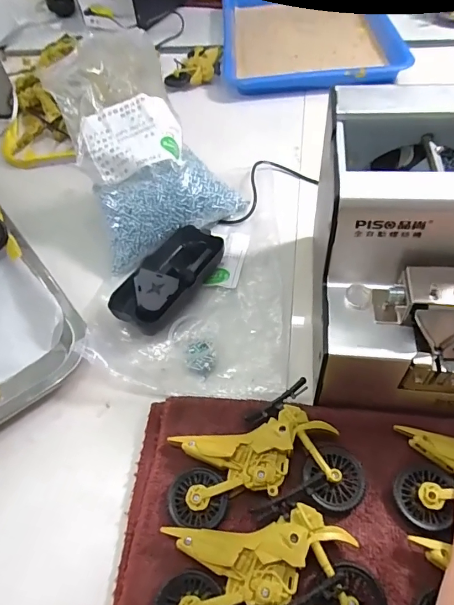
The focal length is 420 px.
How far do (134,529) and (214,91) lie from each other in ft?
1.802

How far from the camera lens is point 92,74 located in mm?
424

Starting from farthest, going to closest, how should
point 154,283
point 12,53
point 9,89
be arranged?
point 12,53
point 9,89
point 154,283

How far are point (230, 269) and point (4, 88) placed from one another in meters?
0.438

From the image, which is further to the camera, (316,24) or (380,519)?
(316,24)

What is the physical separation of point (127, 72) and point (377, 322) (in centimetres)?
37.6

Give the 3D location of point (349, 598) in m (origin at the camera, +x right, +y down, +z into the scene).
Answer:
(0.064, 0.154, 0.218)

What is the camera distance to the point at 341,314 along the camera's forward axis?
255 millimetres

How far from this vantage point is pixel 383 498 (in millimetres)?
259

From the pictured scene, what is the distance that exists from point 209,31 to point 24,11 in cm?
37.8

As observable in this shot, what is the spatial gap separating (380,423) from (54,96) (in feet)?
1.297

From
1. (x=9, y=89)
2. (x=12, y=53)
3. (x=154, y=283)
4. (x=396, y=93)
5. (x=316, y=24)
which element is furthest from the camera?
(x=12, y=53)

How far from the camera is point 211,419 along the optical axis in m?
0.295

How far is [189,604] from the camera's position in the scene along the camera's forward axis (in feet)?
0.731

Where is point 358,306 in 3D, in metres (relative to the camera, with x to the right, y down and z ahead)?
(0.080, 0.003, 0.256)

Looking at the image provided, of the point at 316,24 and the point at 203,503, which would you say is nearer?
the point at 203,503

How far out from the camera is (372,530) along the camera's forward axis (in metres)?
0.250

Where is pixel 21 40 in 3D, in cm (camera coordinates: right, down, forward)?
(-36.5, -46.8, 74.8)

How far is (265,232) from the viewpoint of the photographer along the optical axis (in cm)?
41.4

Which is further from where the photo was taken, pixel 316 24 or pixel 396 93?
pixel 316 24

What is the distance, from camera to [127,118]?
380 millimetres

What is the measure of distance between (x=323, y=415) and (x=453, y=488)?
0.084 m

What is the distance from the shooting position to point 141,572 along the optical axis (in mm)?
244
